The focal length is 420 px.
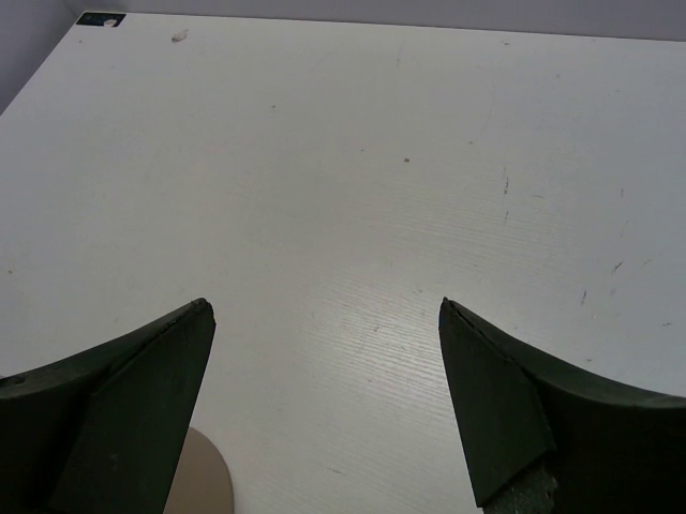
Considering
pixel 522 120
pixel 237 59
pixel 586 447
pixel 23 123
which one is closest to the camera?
pixel 586 447

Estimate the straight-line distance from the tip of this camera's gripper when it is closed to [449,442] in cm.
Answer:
25.7

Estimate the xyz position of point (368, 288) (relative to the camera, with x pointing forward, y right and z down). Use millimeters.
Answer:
(422, 25, 25)

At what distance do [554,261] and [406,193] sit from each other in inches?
6.44

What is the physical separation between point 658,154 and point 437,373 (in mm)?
310

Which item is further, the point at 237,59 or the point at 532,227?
the point at 237,59

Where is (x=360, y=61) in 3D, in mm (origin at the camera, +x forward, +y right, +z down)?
(560, 23, -271)

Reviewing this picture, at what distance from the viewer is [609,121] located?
43.9cm

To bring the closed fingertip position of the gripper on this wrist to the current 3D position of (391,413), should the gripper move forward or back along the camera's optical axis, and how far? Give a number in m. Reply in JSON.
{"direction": "forward", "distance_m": 0.218}

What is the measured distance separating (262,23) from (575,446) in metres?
0.726

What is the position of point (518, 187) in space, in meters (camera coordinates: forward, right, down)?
(0.431, 0.181, -0.078)

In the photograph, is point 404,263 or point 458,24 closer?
point 404,263

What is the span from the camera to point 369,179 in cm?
47.8

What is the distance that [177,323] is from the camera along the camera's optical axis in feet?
0.384

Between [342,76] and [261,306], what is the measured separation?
1.076ft

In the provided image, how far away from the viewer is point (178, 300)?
1.535 ft

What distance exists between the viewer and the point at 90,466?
77mm

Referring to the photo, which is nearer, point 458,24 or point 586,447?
point 586,447

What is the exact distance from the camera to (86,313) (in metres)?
0.490

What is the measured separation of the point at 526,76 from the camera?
48.8cm

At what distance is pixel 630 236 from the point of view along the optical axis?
0.385 meters

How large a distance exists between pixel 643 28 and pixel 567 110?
133 millimetres

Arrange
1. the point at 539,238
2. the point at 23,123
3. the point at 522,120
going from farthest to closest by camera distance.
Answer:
the point at 23,123
the point at 522,120
the point at 539,238

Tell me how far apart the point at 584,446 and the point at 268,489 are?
0.362 m

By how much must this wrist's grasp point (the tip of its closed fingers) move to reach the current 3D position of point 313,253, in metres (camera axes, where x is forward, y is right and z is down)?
(0.304, -0.026, -0.027)

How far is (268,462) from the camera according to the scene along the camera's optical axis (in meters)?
0.373

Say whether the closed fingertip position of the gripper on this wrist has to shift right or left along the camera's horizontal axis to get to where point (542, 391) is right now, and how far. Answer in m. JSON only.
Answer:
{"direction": "right", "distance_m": 0.042}
